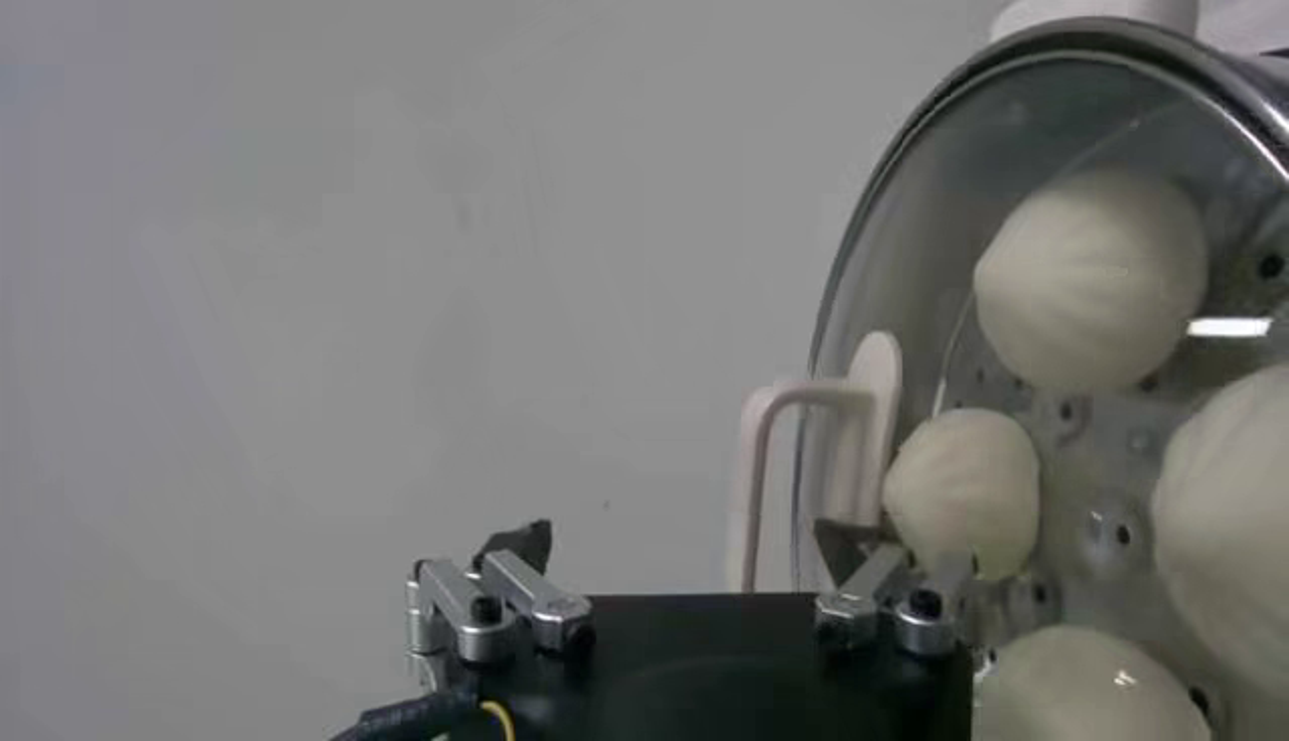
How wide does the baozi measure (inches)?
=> 2.5 inches
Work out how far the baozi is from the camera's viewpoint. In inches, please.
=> 8.1 inches
